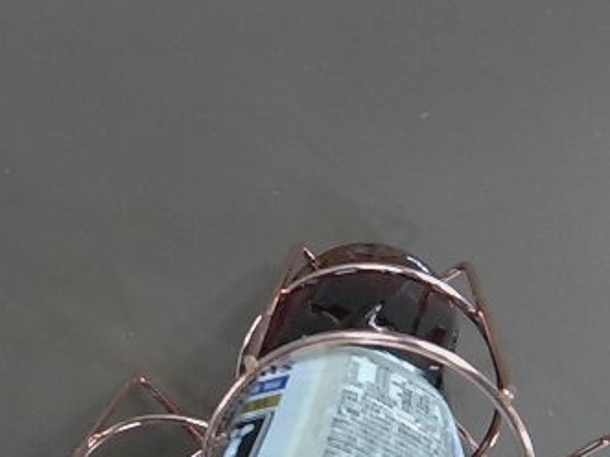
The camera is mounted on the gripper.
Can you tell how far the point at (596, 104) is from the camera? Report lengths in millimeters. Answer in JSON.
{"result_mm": 327}

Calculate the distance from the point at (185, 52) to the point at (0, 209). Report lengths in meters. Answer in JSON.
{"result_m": 0.093}

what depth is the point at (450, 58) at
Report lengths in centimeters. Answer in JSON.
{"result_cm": 31.6}

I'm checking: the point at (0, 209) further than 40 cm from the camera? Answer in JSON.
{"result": false}

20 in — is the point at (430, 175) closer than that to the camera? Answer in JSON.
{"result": true}

